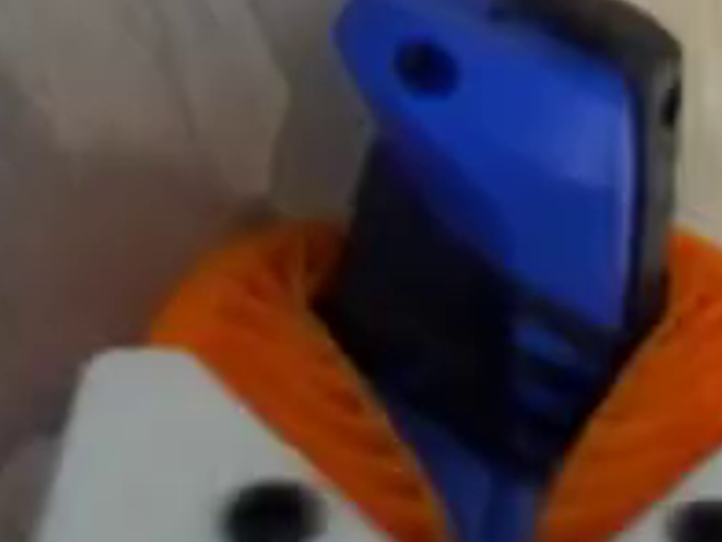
<question>Please tell me the depth of the blue screwdriver located at (502, 248) as seen from the camera.
A) 16.6 cm
B) 58.3 cm
C) 38.4 cm
D) 25.3 cm</question>
<answer>A) 16.6 cm</answer>
<question>I'd like to know how much farther point (377, 256) is than point (274, 495) from where the camera is.
A) 8.0 cm
B) 4.3 cm</question>
<answer>B) 4.3 cm</answer>
<question>Depth reading at point (322, 153)?
A) 9.7 cm
B) 19.1 cm
C) 37.9 cm
D) 4.9 cm</question>
<answer>B) 19.1 cm</answer>
<question>How distant is the blue screwdriver located at (502, 248) from point (495, 186), in centimeters?</question>
<answer>0.8 cm.</answer>
<question>Distance of point (602, 123) from the lens?
A) 8.9 cm
B) 28.7 cm
C) 5.0 cm
D) 16.0 cm</question>
<answer>D) 16.0 cm</answer>
<question>What is the Euclidean distance between point (602, 123) and point (377, 256)?
A) 1.7 cm
B) 3.4 cm
C) 0.4 cm
D) 0.8 cm</question>
<answer>B) 3.4 cm</answer>
<question>how far is it point (620, 149) to point (462, 208)
A) 1.0 cm
B) 0.5 cm
C) 0.2 cm
D) 2.1 cm</question>
<answer>D) 2.1 cm</answer>
<question>What is the depth value of point (462, 208)?
A) 4.1 cm
B) 8.2 cm
C) 16.8 cm
D) 34.1 cm</question>
<answer>C) 16.8 cm</answer>
